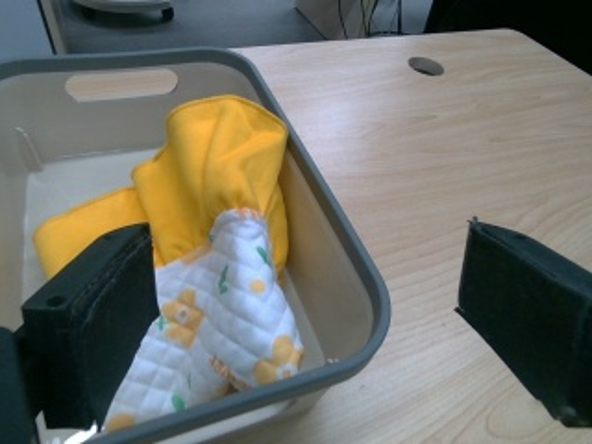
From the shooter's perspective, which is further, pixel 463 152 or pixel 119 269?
pixel 463 152

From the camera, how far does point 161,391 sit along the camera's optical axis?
0.675 ft

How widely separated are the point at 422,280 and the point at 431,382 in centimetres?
7.8

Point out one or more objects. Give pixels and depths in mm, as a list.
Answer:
- yellow cloth [215,176]: 207 mm

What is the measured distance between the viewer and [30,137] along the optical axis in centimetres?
29.2

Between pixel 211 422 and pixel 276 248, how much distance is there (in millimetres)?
120

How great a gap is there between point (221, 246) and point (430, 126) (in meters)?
0.329

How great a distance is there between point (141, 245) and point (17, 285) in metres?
0.213

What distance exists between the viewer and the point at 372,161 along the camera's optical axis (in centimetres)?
39.6

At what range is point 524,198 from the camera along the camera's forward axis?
39.6cm

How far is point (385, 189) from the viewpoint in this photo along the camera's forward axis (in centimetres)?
37.2

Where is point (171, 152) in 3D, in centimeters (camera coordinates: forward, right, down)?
(24.4, -7.7, -4.3)

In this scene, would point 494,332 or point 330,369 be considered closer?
point 494,332

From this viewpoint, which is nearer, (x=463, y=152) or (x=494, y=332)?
(x=494, y=332)

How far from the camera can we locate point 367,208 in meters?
0.352

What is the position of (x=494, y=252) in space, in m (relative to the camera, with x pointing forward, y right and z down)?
(0.088, 0.042, 0.006)

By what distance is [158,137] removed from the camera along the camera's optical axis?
34.5cm

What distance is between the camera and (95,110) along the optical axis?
0.306 m
